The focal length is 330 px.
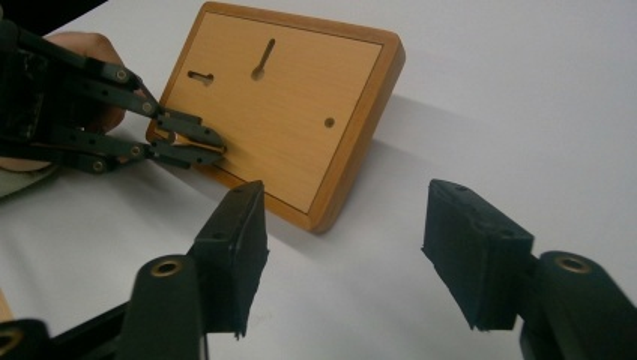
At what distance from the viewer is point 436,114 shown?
23.8 centimetres

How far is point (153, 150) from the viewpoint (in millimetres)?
195

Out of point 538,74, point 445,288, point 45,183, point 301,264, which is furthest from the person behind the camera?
point 45,183

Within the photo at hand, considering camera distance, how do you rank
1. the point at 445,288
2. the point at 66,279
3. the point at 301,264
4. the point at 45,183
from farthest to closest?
the point at 45,183
the point at 66,279
the point at 301,264
the point at 445,288

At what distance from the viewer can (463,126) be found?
227 mm

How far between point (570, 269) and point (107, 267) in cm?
24.4

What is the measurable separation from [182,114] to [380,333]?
16.8 centimetres

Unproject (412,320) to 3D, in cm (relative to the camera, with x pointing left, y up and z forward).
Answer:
(-4.7, -7.0, 16.2)

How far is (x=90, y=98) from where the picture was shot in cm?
20.1

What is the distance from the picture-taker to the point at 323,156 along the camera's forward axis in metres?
0.184

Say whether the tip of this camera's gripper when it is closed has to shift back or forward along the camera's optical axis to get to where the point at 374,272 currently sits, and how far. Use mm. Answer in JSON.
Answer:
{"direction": "forward", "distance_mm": 67}

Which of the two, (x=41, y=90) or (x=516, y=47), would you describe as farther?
(x=516, y=47)

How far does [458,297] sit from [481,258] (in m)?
0.015

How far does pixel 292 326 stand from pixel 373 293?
46 mm

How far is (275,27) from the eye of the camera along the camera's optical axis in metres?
0.214

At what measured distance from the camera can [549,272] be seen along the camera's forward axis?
6.3 centimetres

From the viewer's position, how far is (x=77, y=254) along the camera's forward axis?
0.224 meters

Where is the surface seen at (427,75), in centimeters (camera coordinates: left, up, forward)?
(-8.9, 8.5, 26.5)

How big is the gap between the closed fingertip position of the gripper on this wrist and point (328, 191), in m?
0.068

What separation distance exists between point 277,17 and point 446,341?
213mm

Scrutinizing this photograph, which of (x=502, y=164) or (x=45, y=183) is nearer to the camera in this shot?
(x=502, y=164)

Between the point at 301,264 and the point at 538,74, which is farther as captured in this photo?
the point at 538,74

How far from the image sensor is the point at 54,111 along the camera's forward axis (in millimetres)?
188

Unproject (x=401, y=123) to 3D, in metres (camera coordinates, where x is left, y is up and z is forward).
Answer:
(-0.061, 0.041, 0.239)

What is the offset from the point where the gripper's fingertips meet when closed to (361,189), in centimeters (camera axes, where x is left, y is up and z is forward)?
(-1.9, 0.0, 10.0)

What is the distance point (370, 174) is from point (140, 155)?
0.467 ft

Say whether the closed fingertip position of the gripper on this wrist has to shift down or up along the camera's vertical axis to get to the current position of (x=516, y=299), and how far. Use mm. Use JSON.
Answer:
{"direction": "down", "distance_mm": 19}
